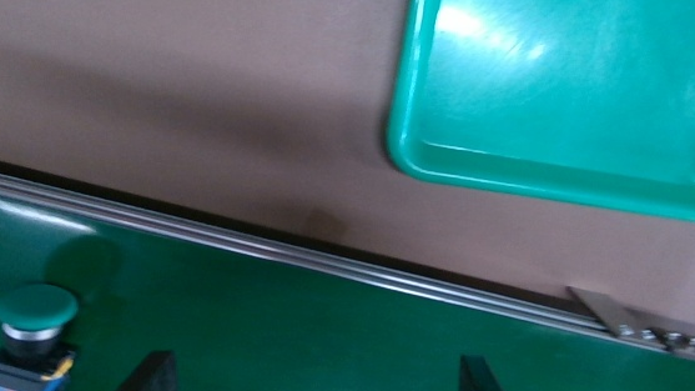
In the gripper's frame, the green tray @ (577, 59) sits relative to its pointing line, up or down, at 12.8 centimeters up.
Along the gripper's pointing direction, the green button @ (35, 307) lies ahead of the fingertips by 10.9 centimeters.
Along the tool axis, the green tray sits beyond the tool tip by 16.7 centimeters.
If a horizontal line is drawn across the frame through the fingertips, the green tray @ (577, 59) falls above it.
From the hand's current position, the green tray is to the right.
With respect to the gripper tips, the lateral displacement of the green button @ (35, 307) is 17.0 centimeters left.
